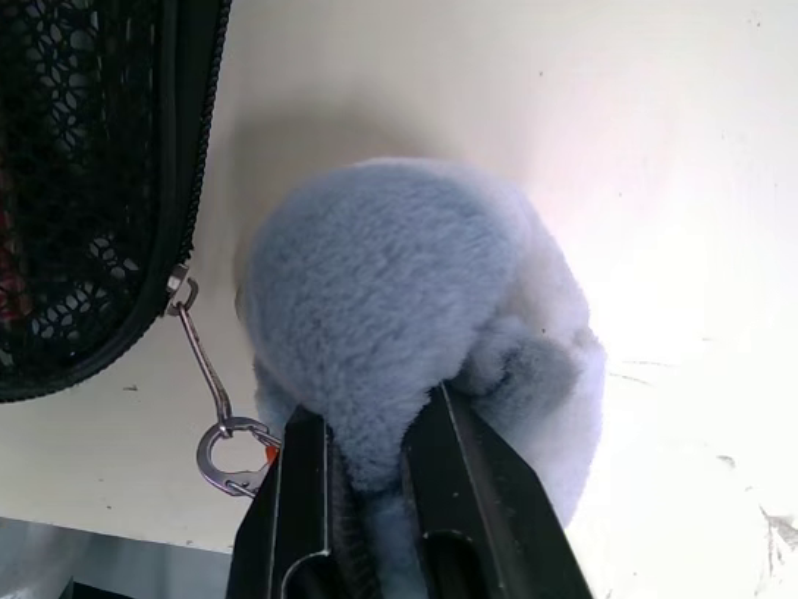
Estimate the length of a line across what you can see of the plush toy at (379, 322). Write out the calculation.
Real span ≈ 6.2 cm
Endpoints: (241, 299), (604, 360)
Apparent span = √((604 − 241)² + (360 − 299)²) = 368 px
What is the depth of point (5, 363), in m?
0.119
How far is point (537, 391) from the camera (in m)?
0.085
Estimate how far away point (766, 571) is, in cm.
21.6
